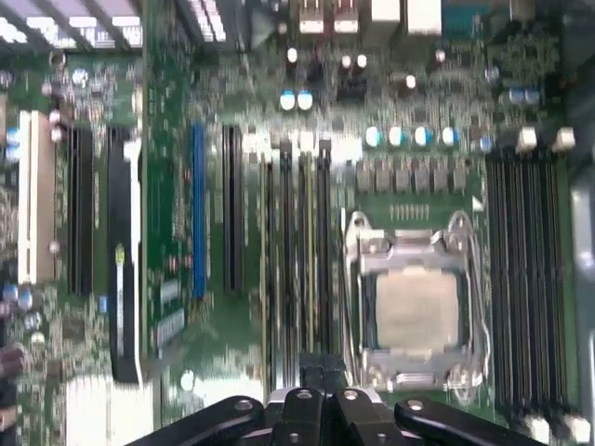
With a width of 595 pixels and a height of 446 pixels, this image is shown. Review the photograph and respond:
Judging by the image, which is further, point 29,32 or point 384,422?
point 29,32

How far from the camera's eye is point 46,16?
0.170 metres

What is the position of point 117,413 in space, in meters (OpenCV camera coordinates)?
(-0.090, 0.094, 0.185)

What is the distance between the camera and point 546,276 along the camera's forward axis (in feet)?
0.656

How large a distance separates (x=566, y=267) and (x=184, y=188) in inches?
8.16

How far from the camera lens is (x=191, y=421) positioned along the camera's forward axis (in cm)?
9.5

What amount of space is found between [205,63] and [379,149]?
0.107 meters

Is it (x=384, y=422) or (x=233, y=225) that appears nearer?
(x=384, y=422)

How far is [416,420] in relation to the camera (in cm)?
10.3

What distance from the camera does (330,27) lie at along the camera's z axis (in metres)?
0.191

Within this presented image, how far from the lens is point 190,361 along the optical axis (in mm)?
196

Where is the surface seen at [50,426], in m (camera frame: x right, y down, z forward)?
(-0.130, 0.105, 0.193)

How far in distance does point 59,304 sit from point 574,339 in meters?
0.279

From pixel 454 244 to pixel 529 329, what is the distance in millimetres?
63

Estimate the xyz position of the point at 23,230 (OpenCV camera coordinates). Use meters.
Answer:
(-0.136, 0.001, 0.183)

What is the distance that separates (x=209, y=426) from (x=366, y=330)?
116 millimetres

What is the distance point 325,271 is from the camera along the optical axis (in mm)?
197

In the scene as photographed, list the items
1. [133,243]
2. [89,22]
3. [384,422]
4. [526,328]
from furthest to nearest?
[526,328], [89,22], [133,243], [384,422]

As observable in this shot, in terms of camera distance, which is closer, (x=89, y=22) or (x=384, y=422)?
(x=384, y=422)

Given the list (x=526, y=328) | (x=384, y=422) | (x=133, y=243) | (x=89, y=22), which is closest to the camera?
(x=384, y=422)

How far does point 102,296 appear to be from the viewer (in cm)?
19.6

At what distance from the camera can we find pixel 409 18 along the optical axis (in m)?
0.176

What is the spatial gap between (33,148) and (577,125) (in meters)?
0.287
